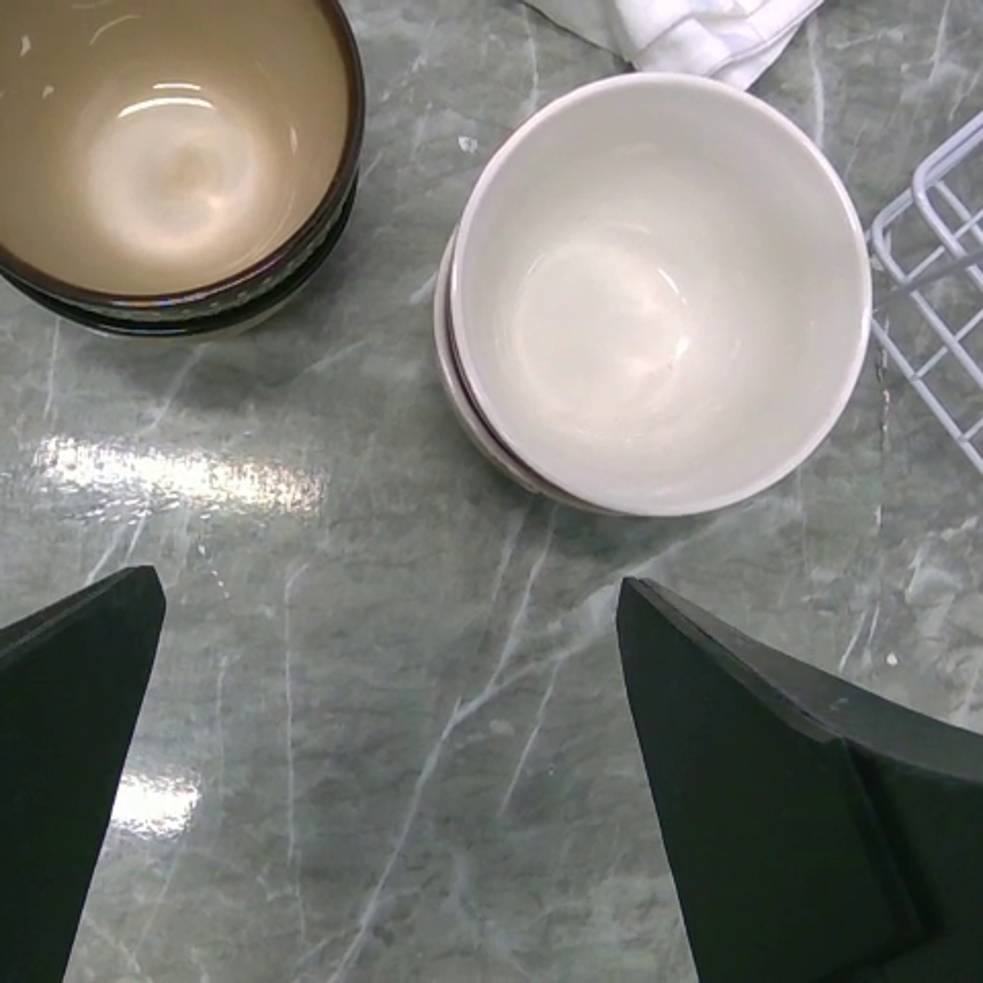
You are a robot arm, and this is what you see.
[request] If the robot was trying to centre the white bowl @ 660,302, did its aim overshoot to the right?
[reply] no
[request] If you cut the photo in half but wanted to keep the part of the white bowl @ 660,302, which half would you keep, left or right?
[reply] right
